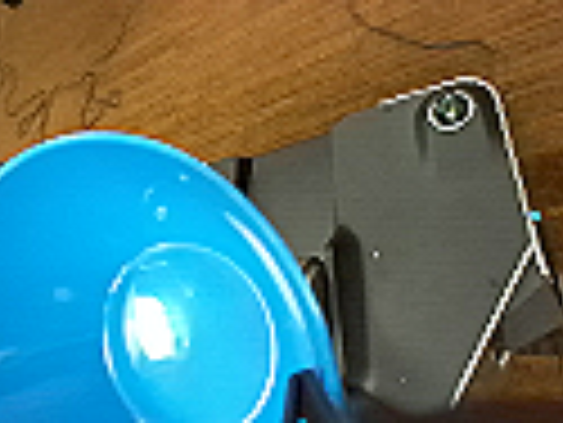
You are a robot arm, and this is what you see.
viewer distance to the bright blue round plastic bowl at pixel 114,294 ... 20 centimeters.
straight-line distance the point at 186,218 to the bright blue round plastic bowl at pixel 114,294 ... 6 centimeters.
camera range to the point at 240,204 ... 14 centimeters.
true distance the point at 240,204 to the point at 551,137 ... 65 centimeters.
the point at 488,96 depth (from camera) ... 54 centimeters.
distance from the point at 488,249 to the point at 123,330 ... 42 centimeters.
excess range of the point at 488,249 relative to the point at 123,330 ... 28 centimeters.
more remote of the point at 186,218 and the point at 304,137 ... The point at 304,137.
